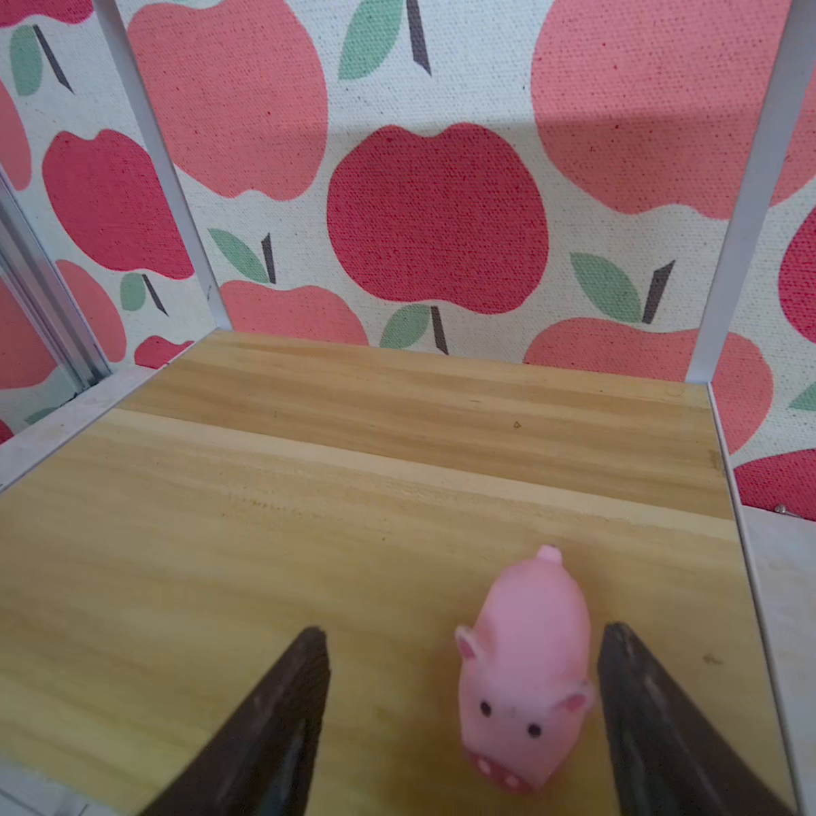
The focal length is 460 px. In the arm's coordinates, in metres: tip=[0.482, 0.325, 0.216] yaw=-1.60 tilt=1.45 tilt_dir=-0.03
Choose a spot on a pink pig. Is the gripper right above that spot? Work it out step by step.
Pink pig: pixel (525, 672)
Going straight down, the gripper lands at: (465, 688)
Offset right in the picture: about 0.014 m
Offset up in the picture: about 0.001 m
Picture right, in the arm's axes = (cos(yaw), sin(yaw)) = (cos(-1.60), sin(-1.60)) = (-0.029, -1.000)
Picture up, in the arm's axes = (-sin(yaw), cos(yaw)) = (1.000, -0.029)
Move = offset right * picture right + offset up * picture up = 0.014 * (-0.029, -1.000) + 0.001 * (1.000, -0.029) = (0.001, -0.014) m
Goal = tip + move = (0.482, 0.325) + (0.001, -0.014) = (0.483, 0.311) m
Length of the move = sqrt(0.001^2 + (-0.014)^2) = 0.014 m
Lined up (within 0.02 m)? 0.014 < 0.02, so yes
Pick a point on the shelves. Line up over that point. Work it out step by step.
Shelves: pixel (299, 529)
Going straight down, the gripper lands at: (465, 688)
Offset right in the picture: about -0.063 m
Offset up in the picture: about 0.064 m
Picture right, in the arm's axes = (cos(yaw), sin(yaw)) = (cos(-1.60), sin(-1.60)) = (-0.029, -1.000)
Picture up, in the arm's axes = (-sin(yaw), cos(yaw)) = (1.000, -0.029)
Move = offset right * picture right + offset up * picture up = -0.063 * (-0.029, -1.000) + 0.064 * (1.000, -0.029) = (0.066, 0.061) m
Goal = tip + move = (0.482, 0.325) + (0.066, 0.061) = (0.548, 0.386) m
Length of the move = sqrt(0.066^2 + 0.061^2) = 0.090 m
Lined up already (within 0.02 m)? 0.090 >= 0.02, so no
